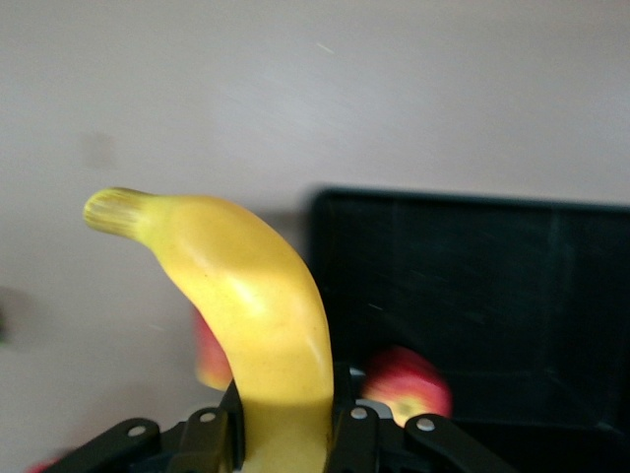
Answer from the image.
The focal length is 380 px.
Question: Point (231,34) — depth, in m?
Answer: 0.311 m

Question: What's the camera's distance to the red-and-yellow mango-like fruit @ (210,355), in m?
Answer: 0.314 m

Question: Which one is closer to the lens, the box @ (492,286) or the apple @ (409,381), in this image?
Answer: the apple

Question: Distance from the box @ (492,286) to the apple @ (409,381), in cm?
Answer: 12.3 cm

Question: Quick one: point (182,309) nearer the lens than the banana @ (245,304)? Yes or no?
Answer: no

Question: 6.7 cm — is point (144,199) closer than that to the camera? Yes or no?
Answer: no

